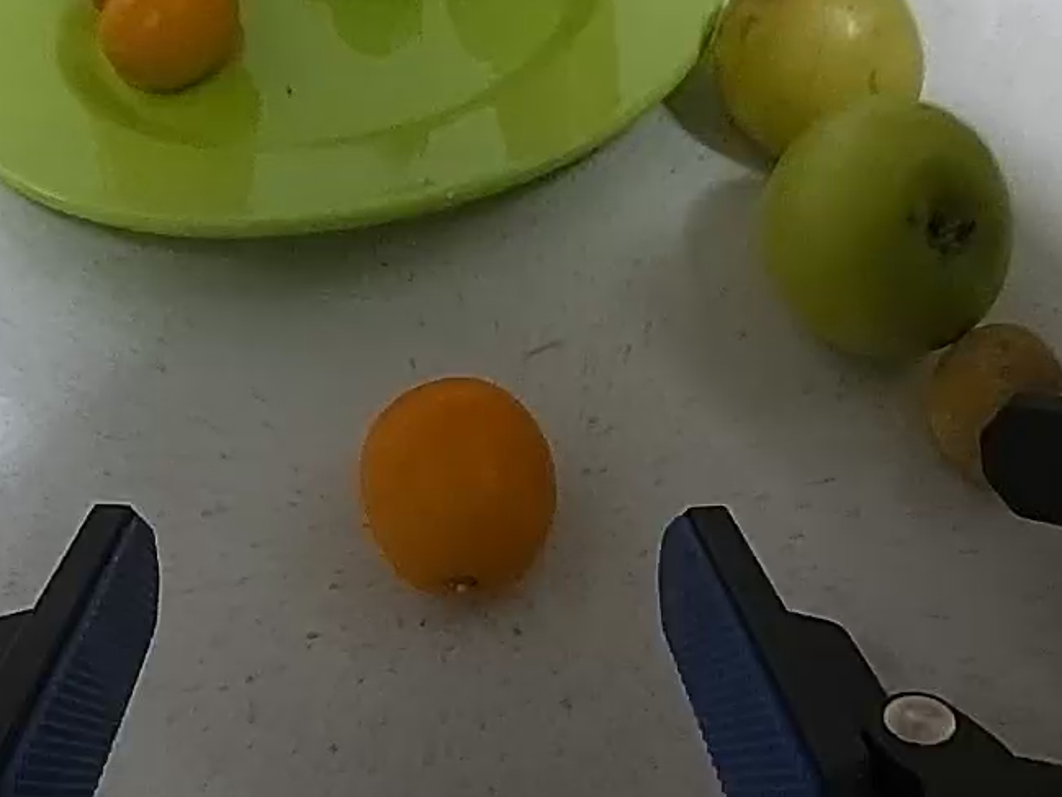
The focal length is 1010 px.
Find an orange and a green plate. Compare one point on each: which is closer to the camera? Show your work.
Orange: pixel (460, 467), depth ≈ 14.9 cm
Green plate: pixel (450, 82), depth ≈ 25.0 cm
Compare the depths: 14.9 < 25.0
Answer: orange
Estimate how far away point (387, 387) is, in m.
0.196
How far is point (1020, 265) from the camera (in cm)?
19.9
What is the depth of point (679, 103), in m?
0.245
